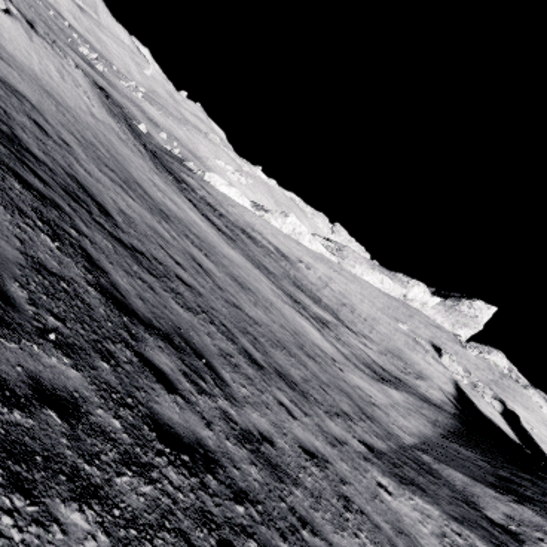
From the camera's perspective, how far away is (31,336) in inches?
135

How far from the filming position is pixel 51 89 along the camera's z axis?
1420 cm

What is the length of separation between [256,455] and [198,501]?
2.16 metres

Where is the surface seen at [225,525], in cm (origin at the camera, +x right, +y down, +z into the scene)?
(-41, 201, 384)

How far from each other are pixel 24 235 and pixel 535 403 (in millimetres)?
48725

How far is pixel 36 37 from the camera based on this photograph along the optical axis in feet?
56.2

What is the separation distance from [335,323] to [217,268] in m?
12.8

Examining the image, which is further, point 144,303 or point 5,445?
point 144,303

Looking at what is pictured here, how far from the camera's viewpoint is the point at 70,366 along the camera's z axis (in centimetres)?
359

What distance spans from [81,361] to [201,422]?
1.75 metres

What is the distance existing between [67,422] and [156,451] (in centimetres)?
96

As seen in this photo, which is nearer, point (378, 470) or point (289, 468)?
point (289, 468)

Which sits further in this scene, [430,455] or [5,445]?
[430,455]

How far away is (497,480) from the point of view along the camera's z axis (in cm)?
1709

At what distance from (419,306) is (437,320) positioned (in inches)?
91.3

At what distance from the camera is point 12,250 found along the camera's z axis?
425 cm

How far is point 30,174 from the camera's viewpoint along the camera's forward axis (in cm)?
673

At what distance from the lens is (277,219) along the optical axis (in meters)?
38.4

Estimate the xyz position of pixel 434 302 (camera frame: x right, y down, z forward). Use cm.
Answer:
(1617, 288, 5028)

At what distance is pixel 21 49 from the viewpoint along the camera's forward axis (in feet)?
47.7

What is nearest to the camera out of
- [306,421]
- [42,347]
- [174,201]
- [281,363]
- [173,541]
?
[173,541]

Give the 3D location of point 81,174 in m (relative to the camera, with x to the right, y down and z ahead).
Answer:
(-4.07, -2.08, 9.62)

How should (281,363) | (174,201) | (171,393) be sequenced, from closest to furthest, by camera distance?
(171,393) < (281,363) < (174,201)
